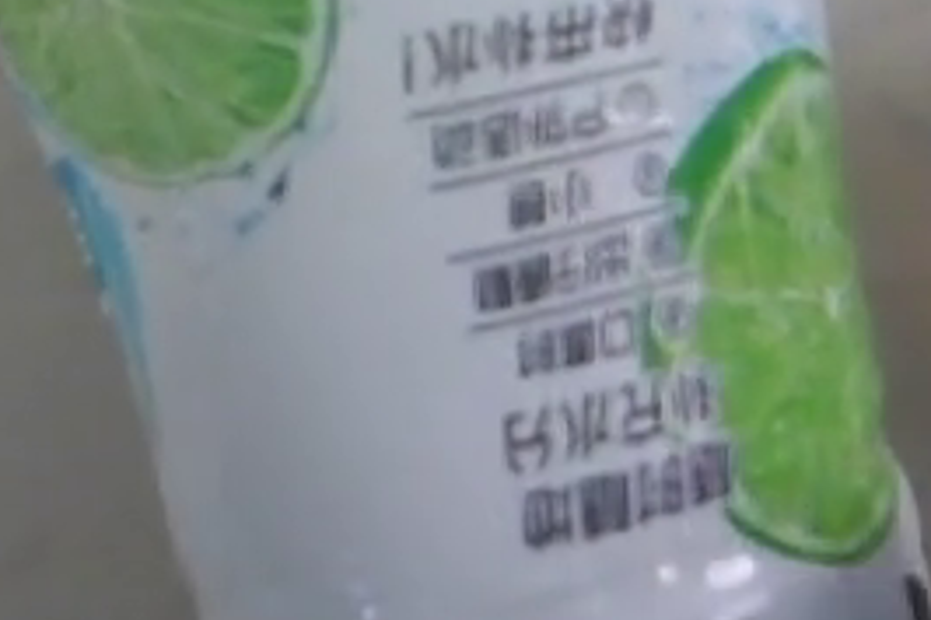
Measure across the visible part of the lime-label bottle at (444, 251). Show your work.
Actual size ~ 5.4 cm
Endpoints: (108, 304), (838, 191)
Apparent size = sqrt((838 - 108)**2 + (304 - 191)**2) = 739 px
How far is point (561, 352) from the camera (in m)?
0.112
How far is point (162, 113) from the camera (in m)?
0.114
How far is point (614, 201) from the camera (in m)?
0.112
